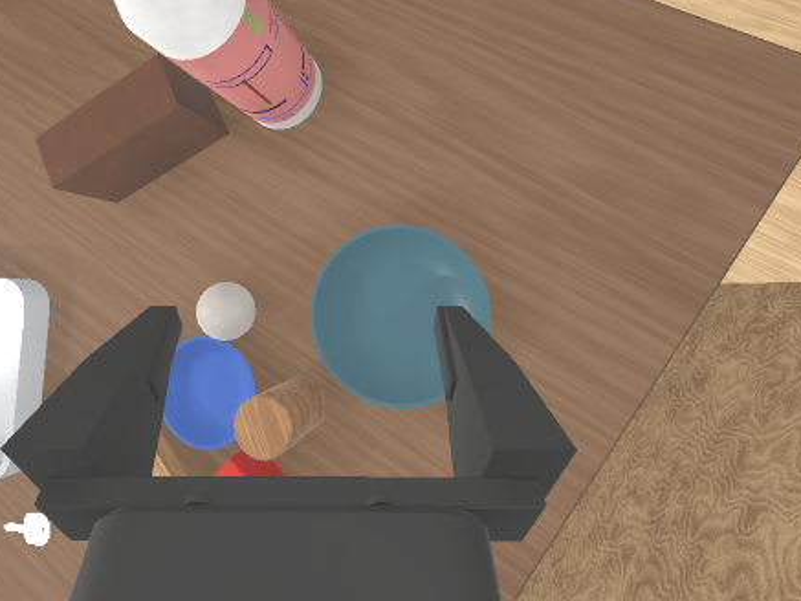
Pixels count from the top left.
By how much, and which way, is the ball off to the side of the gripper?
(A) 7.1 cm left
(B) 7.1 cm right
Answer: A
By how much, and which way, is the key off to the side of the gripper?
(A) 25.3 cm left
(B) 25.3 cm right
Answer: A
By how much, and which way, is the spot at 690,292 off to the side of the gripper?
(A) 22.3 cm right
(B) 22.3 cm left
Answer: A
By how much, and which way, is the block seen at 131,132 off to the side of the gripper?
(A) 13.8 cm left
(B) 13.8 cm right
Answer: A
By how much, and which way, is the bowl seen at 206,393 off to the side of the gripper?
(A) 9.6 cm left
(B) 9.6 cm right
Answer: A
